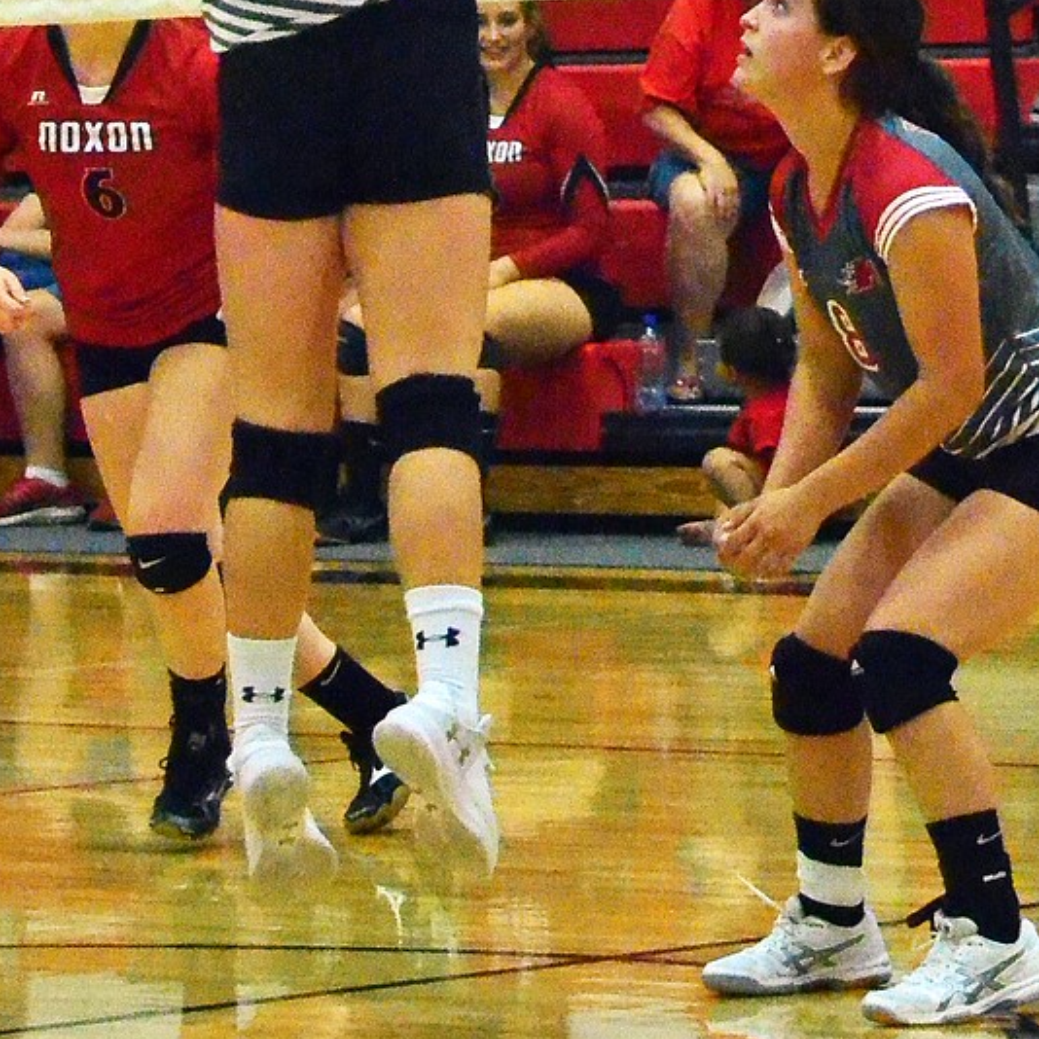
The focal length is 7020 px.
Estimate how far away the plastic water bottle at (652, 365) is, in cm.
1701.6
